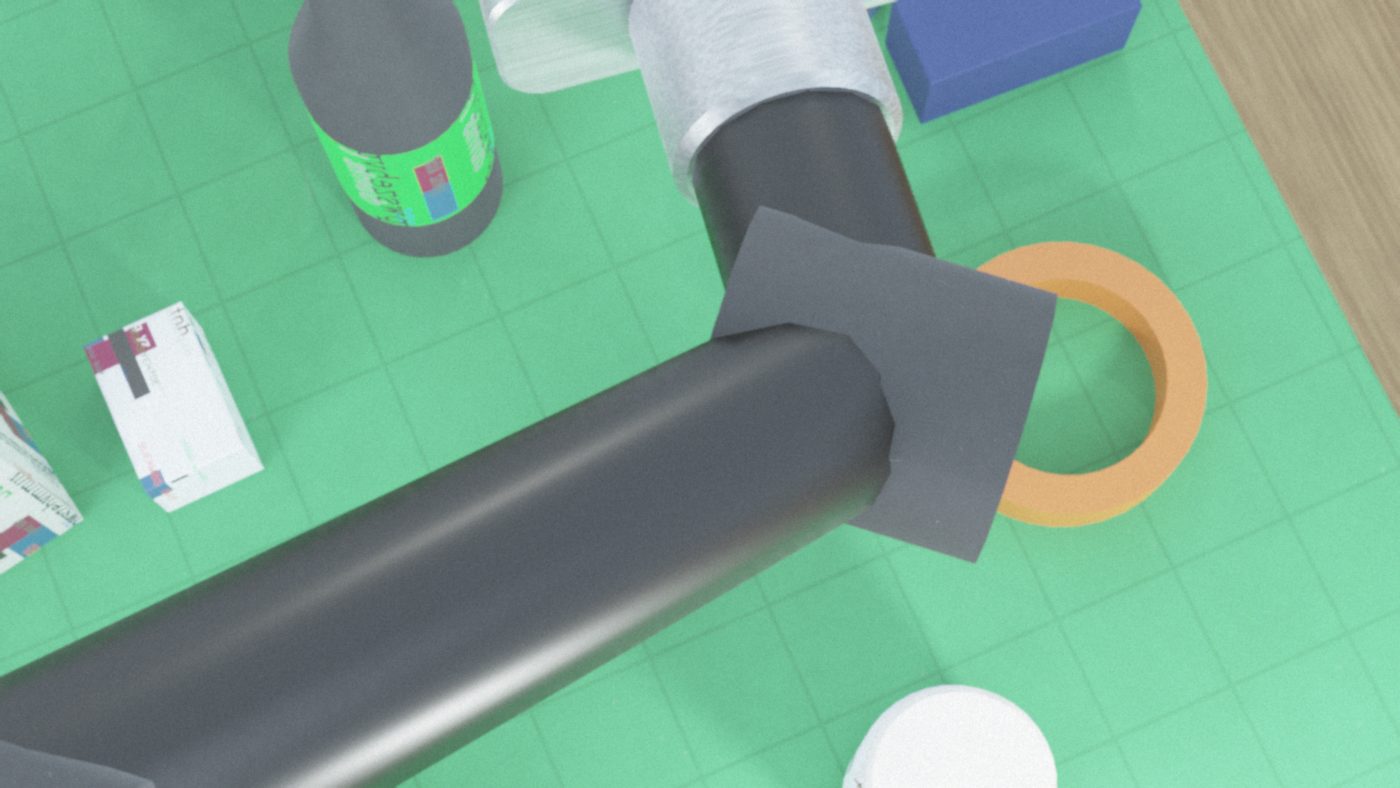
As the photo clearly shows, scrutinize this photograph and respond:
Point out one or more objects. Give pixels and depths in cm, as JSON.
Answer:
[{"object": "box", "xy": [172, 407], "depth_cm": 84.8}]

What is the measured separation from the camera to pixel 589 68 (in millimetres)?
632

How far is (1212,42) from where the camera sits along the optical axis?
72.26 inches

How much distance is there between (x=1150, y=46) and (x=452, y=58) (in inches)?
12.02

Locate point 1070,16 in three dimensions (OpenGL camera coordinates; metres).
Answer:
(0.141, 0.143, -0.878)

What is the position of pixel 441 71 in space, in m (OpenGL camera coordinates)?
(-0.085, 0.106, -0.761)

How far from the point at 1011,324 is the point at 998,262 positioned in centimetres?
34.5

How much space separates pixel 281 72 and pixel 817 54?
40.1 cm

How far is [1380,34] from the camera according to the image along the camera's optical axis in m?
1.836

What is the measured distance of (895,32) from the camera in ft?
2.939

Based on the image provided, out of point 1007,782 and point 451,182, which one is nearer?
point 1007,782

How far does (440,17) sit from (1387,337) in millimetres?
1190

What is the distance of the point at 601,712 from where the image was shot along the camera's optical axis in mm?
857

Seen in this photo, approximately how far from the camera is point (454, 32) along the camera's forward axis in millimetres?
766

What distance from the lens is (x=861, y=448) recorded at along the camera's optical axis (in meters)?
0.520

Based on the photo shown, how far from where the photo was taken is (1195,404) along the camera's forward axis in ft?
2.822

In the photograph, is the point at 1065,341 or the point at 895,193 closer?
the point at 895,193

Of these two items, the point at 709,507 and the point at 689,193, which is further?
the point at 689,193
